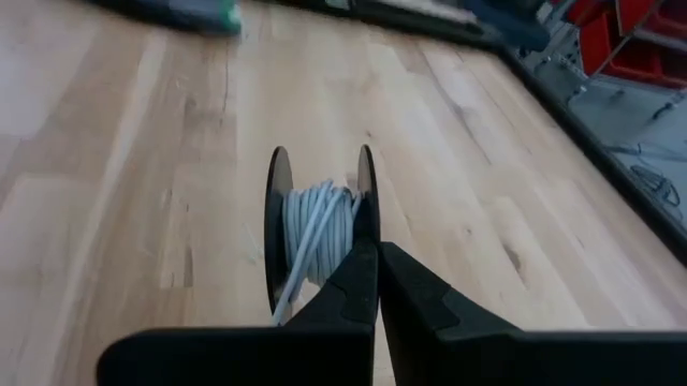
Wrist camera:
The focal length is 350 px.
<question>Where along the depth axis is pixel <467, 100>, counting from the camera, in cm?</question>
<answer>47.3</answer>
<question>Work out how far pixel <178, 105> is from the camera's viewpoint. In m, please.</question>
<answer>0.301</answer>
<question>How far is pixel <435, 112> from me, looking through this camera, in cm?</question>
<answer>42.5</answer>
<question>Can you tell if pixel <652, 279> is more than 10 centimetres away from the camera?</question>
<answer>yes</answer>
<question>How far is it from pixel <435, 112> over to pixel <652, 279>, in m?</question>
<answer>0.278</answer>
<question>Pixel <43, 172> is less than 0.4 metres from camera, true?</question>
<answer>yes</answer>
